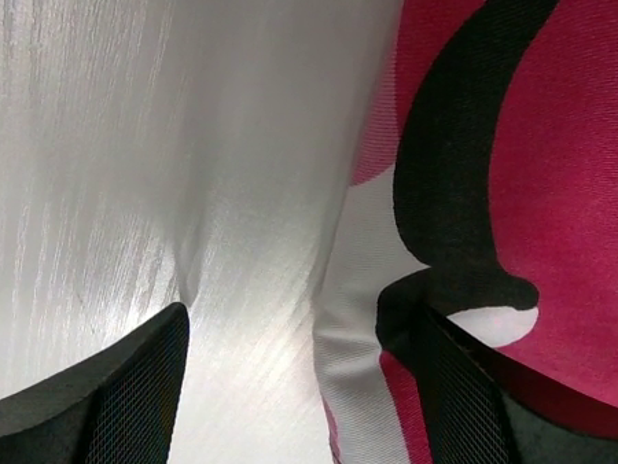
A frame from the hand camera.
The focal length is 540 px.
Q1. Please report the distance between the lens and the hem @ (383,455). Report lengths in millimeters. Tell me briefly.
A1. 163 mm or so.

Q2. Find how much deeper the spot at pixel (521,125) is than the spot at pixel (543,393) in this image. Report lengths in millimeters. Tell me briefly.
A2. About 32 mm further away.

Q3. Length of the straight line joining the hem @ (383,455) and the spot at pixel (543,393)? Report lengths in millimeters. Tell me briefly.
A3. roughly 90 mm

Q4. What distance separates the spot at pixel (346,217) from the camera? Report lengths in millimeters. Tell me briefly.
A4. Its depth is about 136 mm.

